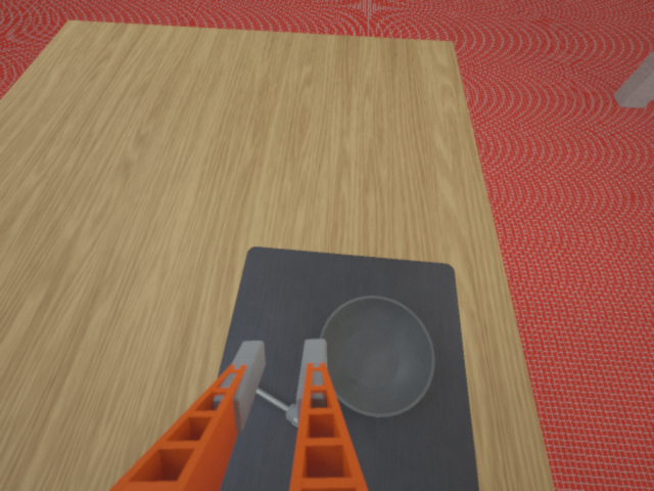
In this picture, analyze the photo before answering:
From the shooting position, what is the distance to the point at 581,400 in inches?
46.59

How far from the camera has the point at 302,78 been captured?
25.33 inches

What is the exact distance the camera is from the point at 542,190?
1.661 m

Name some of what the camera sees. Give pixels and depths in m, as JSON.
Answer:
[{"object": "bowl", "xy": [378, 356], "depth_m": 0.382}]

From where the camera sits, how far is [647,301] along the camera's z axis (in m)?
1.377

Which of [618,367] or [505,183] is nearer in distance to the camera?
[618,367]

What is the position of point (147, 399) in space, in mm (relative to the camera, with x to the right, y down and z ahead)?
(-202, 174, 359)

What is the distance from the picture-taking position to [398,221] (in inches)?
18.94

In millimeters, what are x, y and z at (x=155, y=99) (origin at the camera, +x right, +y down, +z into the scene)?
(-325, -276, 603)

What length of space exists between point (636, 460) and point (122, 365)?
1.608 m

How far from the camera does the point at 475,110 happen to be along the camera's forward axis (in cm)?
195.3

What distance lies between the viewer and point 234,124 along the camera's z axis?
57.5 centimetres

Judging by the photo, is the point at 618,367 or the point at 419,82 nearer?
the point at 419,82

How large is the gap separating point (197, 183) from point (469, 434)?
50.1 cm

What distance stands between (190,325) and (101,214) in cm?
23.6

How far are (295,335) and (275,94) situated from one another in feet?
1.524

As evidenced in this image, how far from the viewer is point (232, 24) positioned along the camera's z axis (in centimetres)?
236.9

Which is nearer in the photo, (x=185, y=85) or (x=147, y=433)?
(x=147, y=433)
